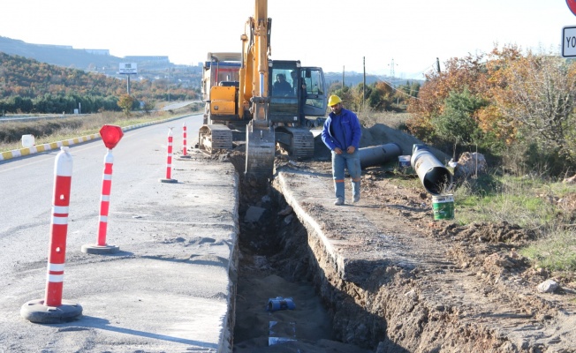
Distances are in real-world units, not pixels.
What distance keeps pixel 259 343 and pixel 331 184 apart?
8350 mm

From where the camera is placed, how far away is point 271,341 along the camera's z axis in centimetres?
679

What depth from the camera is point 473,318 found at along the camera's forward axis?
18.7ft

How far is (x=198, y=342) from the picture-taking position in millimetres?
4902

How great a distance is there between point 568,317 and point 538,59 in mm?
11820

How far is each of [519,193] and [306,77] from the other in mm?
11083

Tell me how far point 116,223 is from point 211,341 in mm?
5121

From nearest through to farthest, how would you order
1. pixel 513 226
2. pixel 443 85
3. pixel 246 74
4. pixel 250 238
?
pixel 513 226
pixel 250 238
pixel 246 74
pixel 443 85

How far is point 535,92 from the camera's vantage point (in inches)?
576

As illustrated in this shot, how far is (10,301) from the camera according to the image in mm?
5730

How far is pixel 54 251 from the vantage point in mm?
5203

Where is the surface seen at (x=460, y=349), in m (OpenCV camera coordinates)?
(1.40, 1.40, 5.51)

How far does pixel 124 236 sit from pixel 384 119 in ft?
77.1

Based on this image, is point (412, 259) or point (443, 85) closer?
point (412, 259)

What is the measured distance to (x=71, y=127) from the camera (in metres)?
43.2

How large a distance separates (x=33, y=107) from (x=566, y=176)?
58726 mm

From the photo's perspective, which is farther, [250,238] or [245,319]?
[250,238]

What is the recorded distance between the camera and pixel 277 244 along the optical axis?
12195 mm

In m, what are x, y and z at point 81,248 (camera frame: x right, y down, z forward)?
(-2.38, 0.83, 7.84)

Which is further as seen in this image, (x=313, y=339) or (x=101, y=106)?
(x=101, y=106)

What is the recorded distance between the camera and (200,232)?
9352 millimetres

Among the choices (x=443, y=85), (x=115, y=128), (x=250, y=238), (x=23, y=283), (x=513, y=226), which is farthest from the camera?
(x=443, y=85)

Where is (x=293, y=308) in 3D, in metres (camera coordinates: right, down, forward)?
(0.07, 1.59, 8.18)
